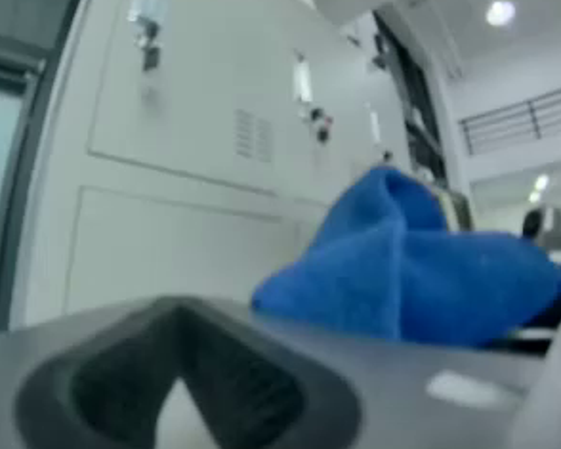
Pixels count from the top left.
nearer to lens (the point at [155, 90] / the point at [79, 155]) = point at [79, 155]
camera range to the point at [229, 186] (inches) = 13.0
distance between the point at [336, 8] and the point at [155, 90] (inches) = 72.8
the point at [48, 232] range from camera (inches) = 7.1
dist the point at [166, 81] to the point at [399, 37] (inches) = 221.8
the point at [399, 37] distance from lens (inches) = 176.5
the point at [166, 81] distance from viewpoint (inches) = 10.5
